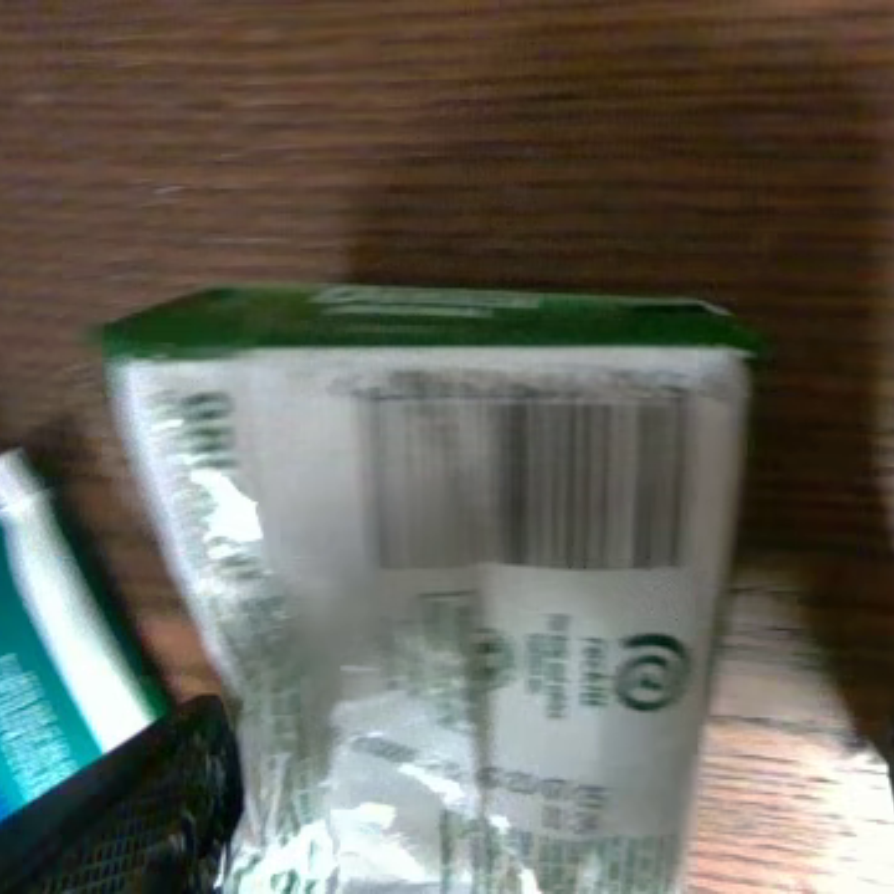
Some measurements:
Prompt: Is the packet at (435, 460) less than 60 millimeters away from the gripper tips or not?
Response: yes

